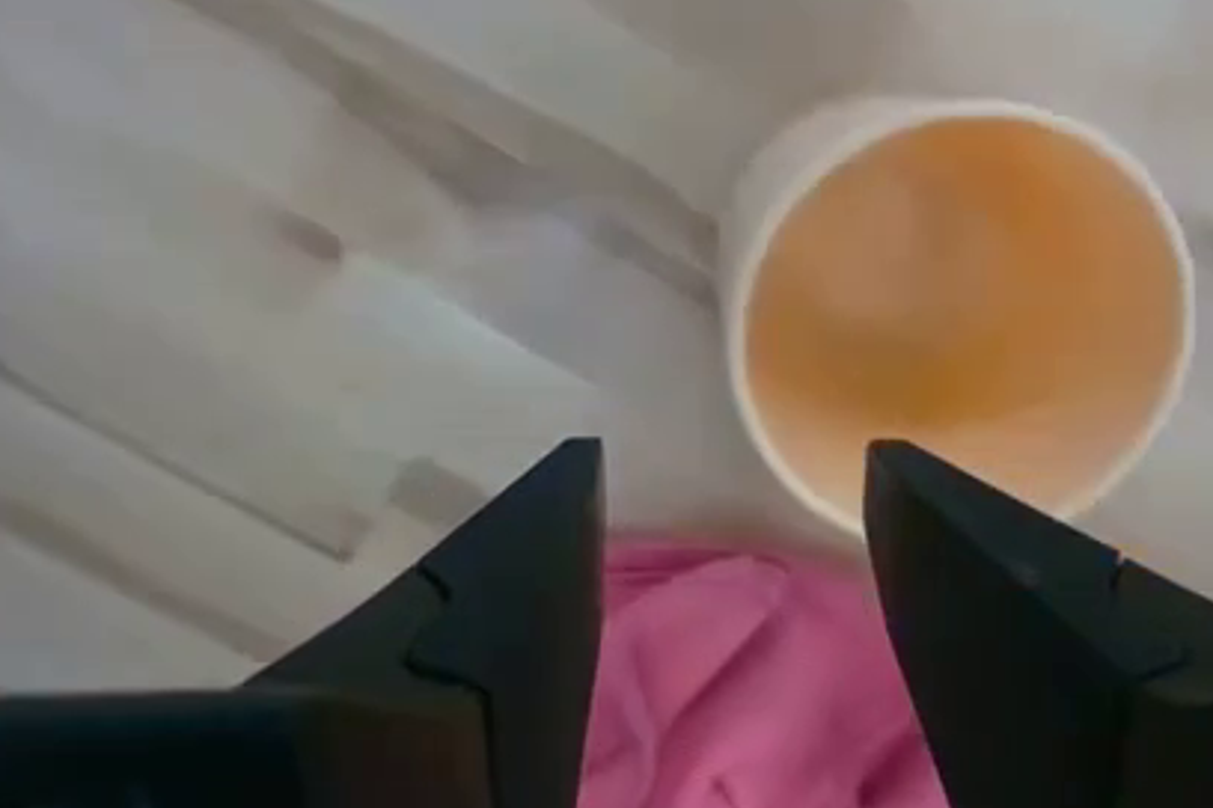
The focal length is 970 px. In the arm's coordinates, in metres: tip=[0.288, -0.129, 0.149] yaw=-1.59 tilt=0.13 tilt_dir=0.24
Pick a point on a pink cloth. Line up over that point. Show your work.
Pink cloth: pixel (753, 738)
Going straight down, the gripper lands at: (740, 329)
Error right in the image ≈ 0.010 m
Error up in the image ≈ -0.138 m
Image right, in the arm's axes = (cos(yaw), sin(yaw)) = (cos(-1.59), sin(-1.59)) = (-0.019, -1.000)
Image up, in the arm's axes = (-sin(yaw), cos(yaw)) = (1.000, -0.019)
Move = error right × image right + error up × image up = 0.010 × (-0.019, -1.000) + (-0.138) × (1.000, -0.019) = (-0.138, -0.007) m
New position = tip + move = (0.288, -0.129) + (-0.138, -0.007) = (0.150, -0.136) m
Length of the move = √((-0.138)² + (-0.007)²) = 0.138 m
Lined up before moving (within 0.02 m)? 0.138 ≥ 0.02, so no
